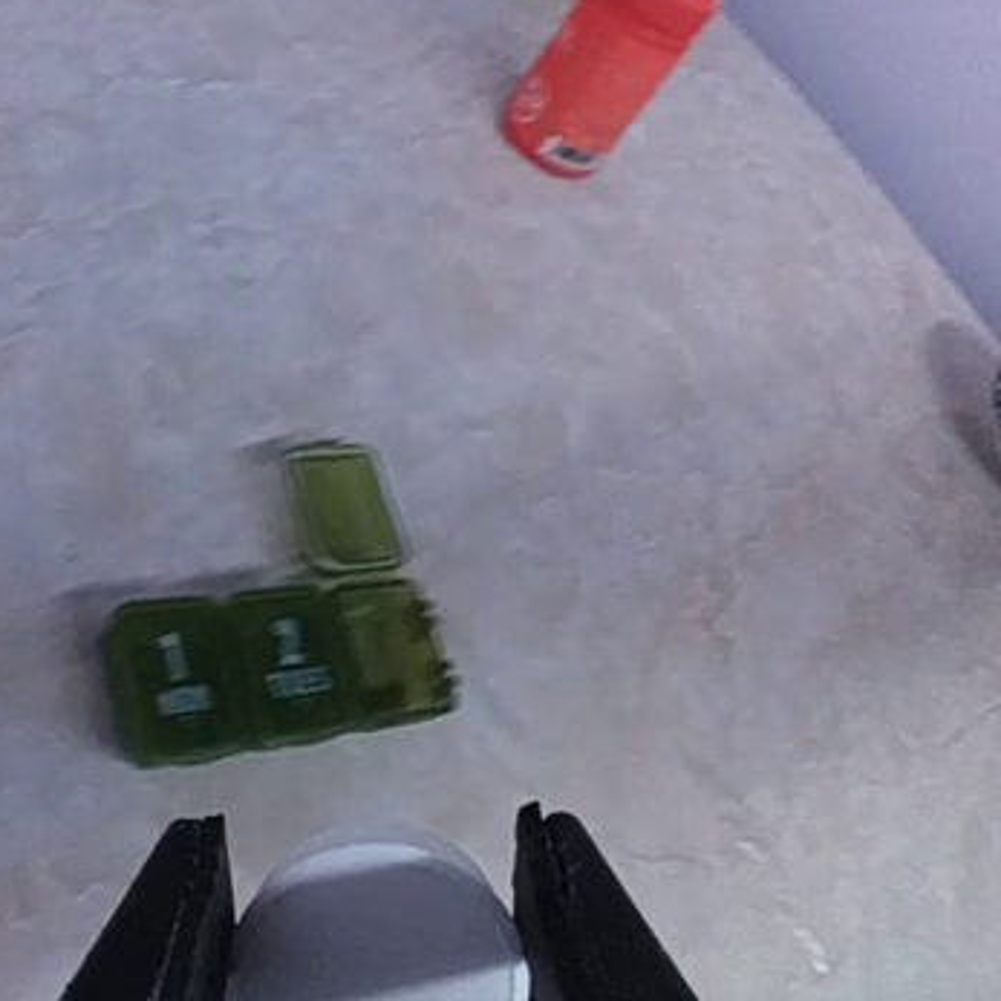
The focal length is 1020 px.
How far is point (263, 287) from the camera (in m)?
0.346
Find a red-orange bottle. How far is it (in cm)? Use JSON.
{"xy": [647, 7], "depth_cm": 38.6}
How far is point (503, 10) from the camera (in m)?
0.538
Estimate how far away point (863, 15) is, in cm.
67.7
